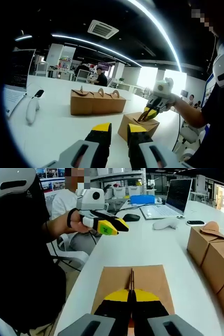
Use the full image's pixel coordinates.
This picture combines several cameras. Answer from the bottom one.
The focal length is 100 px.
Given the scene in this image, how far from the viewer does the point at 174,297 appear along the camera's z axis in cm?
16.8

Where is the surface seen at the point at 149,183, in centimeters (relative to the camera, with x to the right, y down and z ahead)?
(190.9, -377.7, 452.7)

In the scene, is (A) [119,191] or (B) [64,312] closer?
(B) [64,312]

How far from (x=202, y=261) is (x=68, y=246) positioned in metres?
0.912

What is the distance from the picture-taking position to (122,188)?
1858mm

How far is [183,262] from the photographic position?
9.33 inches

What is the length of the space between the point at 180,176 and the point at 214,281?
6412mm

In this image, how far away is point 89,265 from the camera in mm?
307

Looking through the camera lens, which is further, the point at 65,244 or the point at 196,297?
the point at 65,244

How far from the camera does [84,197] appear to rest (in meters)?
0.253

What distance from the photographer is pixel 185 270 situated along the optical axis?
21.3 centimetres

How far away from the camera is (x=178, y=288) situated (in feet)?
0.597

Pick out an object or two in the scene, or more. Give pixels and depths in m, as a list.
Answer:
- single paper box (132, 282): 0.132 m

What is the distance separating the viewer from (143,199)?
37.26 inches

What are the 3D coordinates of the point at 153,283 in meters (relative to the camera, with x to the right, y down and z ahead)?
(0.053, 0.042, 0.122)

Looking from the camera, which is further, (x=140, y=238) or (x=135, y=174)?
(x=135, y=174)

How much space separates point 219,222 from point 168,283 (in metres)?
0.669

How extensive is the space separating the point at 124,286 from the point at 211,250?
0.678 ft
